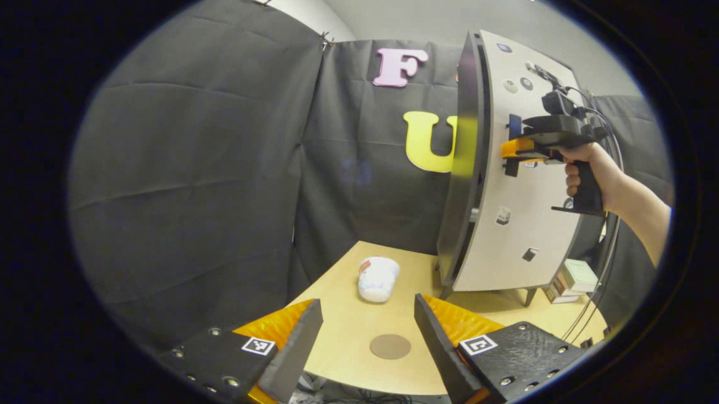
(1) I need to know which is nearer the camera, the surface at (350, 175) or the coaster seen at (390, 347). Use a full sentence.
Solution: Of the coaster seen at (390, 347) and the surface at (350, 175), the one nearer the lens is the coaster seen at (390, 347).
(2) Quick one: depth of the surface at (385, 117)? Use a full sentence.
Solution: Measured from the camera, the surface at (385, 117) is 91.4 cm away.
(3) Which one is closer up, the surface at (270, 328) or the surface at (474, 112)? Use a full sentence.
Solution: In the depth comparison of the surface at (270, 328) and the surface at (474, 112), the closer one is the surface at (270, 328).
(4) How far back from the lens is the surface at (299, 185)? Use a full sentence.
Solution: In this image, the depth of the surface at (299, 185) is roughly 104.6 cm.
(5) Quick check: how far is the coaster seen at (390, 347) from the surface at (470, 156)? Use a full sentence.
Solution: The vector from the coaster seen at (390, 347) to the surface at (470, 156) has a length of 60.4 cm.
